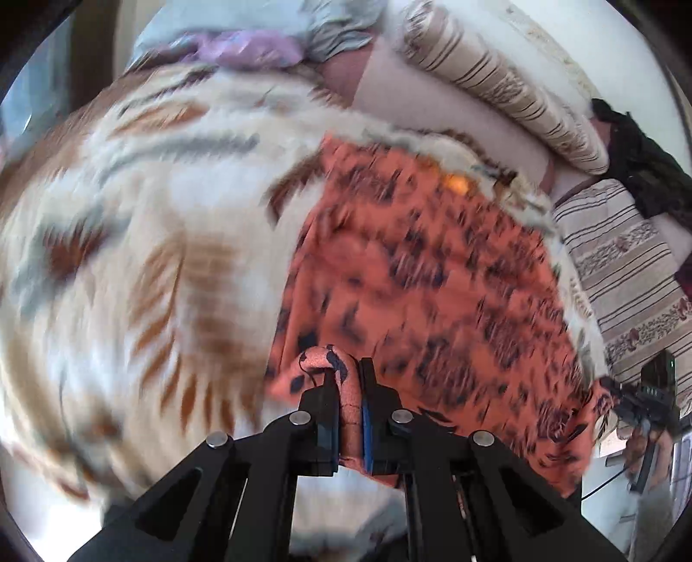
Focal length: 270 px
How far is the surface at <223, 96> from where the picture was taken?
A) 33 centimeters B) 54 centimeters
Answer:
A
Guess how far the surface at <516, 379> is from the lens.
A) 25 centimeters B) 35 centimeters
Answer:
A
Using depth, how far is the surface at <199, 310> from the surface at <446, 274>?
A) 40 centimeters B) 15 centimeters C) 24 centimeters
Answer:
C
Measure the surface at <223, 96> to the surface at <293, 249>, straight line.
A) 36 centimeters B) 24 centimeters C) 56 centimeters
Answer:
A
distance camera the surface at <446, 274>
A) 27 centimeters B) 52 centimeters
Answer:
A
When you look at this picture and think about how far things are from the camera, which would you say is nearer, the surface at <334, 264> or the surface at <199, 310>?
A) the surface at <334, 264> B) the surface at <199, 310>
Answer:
B
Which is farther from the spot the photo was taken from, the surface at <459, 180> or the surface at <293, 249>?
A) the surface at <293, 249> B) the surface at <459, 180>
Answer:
B
